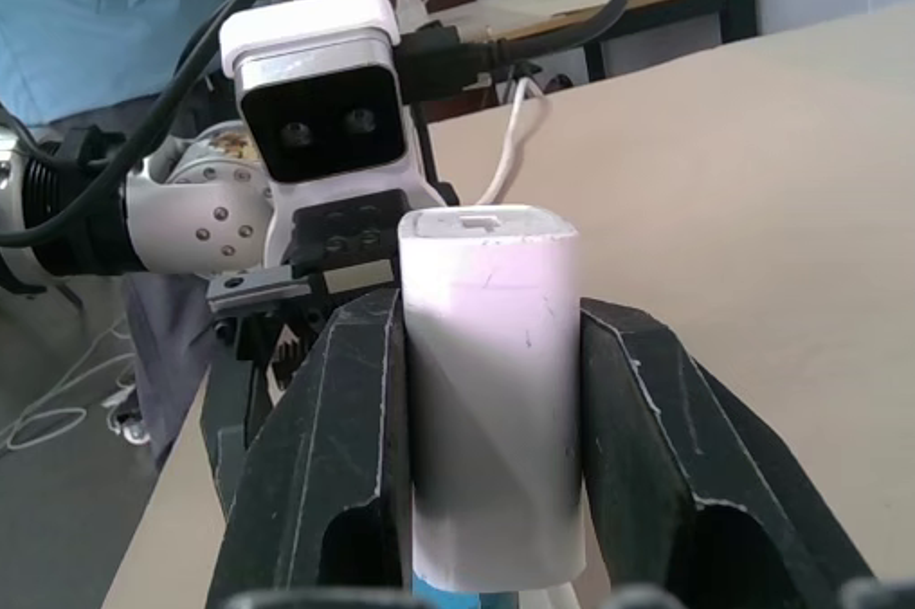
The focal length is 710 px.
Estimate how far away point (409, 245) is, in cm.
8.5
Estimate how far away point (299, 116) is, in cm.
18.3
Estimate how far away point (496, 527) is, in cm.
8.7
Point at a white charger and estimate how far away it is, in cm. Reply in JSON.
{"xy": [492, 303], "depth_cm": 8.0}
